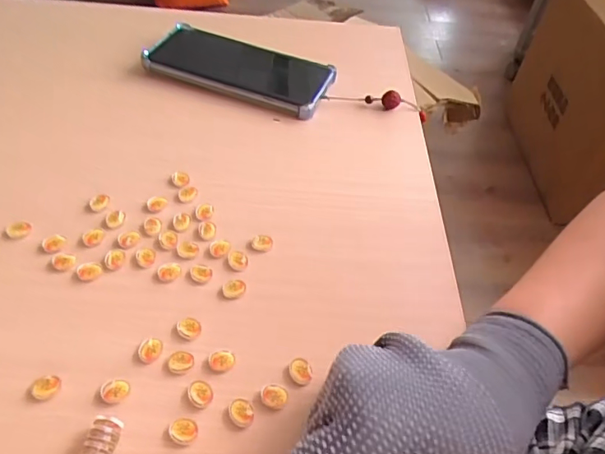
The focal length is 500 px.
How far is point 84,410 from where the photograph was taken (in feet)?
0.838

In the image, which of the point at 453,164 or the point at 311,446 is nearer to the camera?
the point at 311,446

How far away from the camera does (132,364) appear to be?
0.898ft

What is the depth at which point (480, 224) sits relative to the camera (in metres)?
1.392

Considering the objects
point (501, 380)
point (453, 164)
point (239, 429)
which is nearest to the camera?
point (501, 380)

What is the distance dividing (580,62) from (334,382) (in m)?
1.419

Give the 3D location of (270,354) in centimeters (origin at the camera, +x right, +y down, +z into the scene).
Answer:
(-1.8, 7.3, 28.6)

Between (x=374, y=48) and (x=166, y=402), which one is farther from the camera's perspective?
(x=374, y=48)

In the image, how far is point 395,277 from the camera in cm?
32.9

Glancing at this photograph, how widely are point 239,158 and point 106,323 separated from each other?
16.1 cm

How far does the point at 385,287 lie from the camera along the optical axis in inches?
12.78

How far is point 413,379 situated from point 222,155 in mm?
238

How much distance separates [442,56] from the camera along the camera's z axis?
6.558 ft

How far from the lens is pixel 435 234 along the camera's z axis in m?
0.348

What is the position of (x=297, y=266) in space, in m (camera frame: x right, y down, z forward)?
(-0.003, 0.026, 0.327)

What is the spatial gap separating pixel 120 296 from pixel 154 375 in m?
0.058

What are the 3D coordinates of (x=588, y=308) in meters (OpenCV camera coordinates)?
(0.146, 0.041, 0.255)

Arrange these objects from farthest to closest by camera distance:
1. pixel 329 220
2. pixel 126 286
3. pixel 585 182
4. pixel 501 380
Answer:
1. pixel 585 182
2. pixel 329 220
3. pixel 126 286
4. pixel 501 380

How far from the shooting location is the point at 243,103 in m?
0.445

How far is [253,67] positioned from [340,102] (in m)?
0.104

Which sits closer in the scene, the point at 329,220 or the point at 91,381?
the point at 91,381

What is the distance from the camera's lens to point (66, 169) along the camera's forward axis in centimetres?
38.3

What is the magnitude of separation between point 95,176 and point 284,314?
18.5cm
